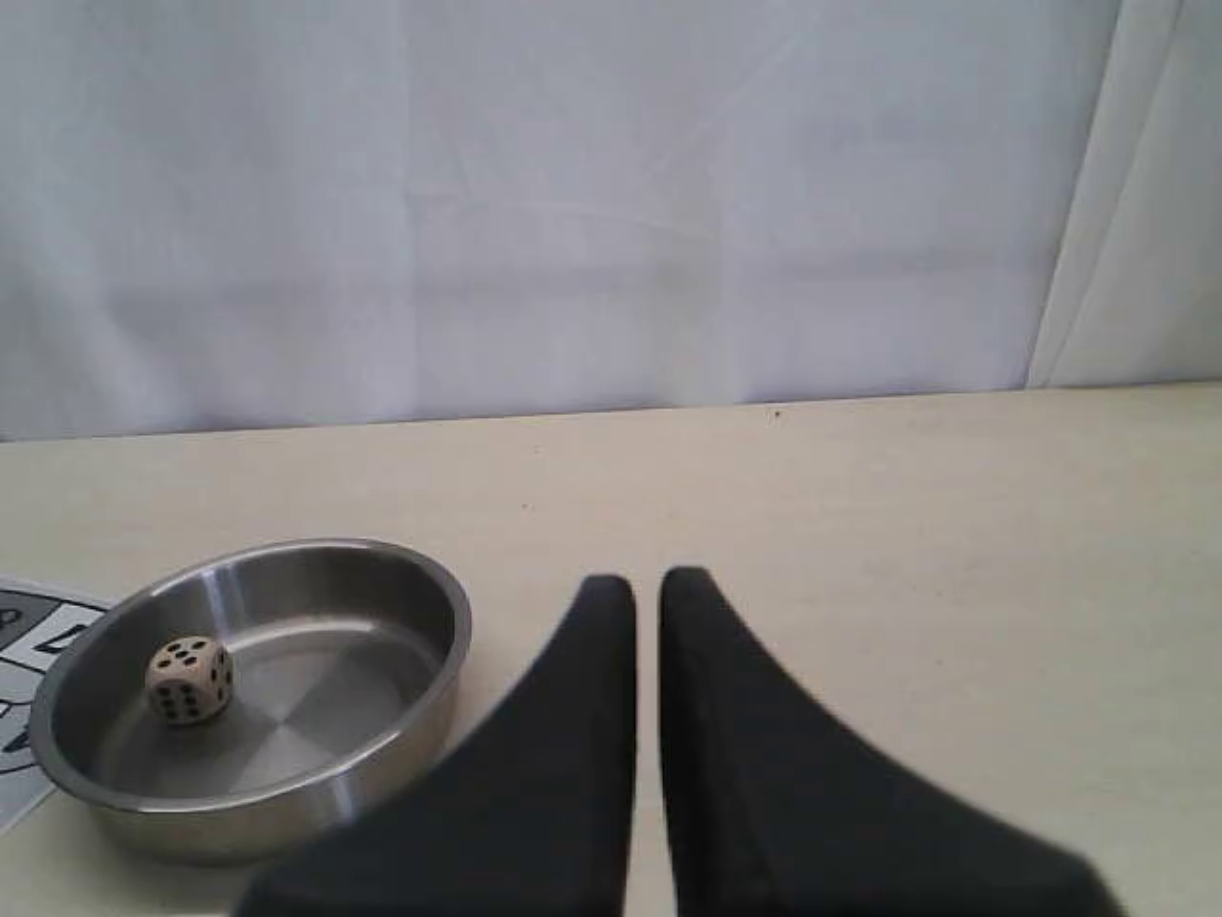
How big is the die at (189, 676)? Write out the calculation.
Actual span ≈ 3.9 cm
Endpoints: (189, 637), (189, 725)
Span in pixels = 725 − 637 = 88 px
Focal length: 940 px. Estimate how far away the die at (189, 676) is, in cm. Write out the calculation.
Distance from the camera = focal length × actual span / span in pixels = 940 × 3.9 / 88 = 41.7 cm
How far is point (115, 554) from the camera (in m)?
0.576
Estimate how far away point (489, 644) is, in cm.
48.0
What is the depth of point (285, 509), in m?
0.619
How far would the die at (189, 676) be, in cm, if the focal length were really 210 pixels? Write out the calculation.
Distance from the camera = focal length × actual span / span in pixels = 210 × 3.9 / 88 = 9.3 cm
